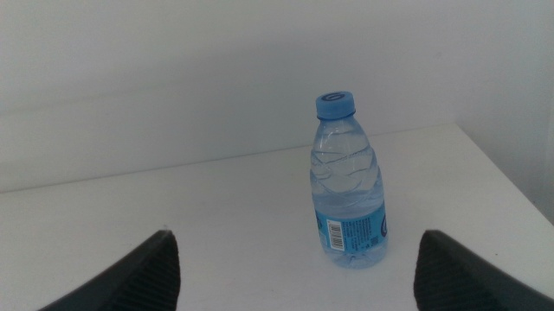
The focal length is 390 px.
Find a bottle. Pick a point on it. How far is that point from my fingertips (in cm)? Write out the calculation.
Where the fingertips would meet: pixel (298, 259), depth ≈ 11.9 cm
Bottle: pixel (344, 172), depth ≈ 32.9 cm
Forward = object depth - fingertip depth = 32.9 - 11.9 = 21.0 cm
Right of the fingertips ≈ 5.0 cm
Down from the fingertips ≈ -1.7 cm
Distance = √(forward² + right² + down²) = √(21.0² + 5.0² + (-1.7)²) = 21.7 cm
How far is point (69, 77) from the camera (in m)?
0.62
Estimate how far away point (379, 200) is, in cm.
34.4
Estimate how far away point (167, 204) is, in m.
0.54
